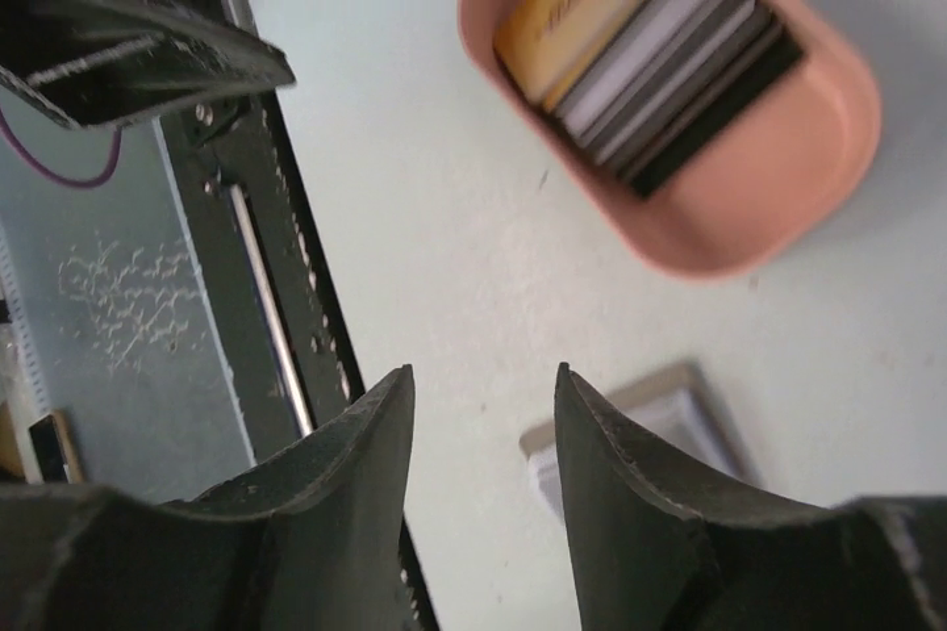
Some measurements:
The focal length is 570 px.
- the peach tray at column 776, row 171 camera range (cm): 23.7
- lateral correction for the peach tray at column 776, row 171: right
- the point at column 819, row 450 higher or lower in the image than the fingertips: lower
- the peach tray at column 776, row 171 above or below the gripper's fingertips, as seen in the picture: above
